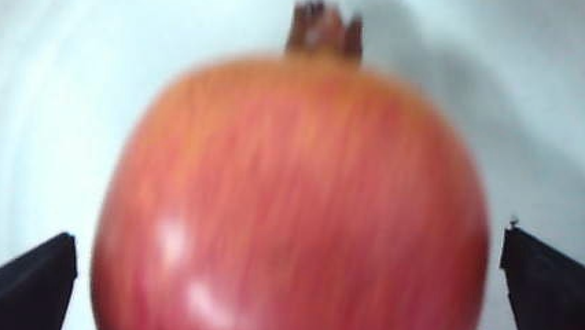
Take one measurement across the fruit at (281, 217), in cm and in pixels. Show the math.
Real size: about 6.3 cm
Edge pixels: (102, 217), (485, 217)
Size in the image = 485 - 102 = 383 px
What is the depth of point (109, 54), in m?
0.173
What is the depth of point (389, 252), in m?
0.089
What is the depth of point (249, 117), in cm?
9.6
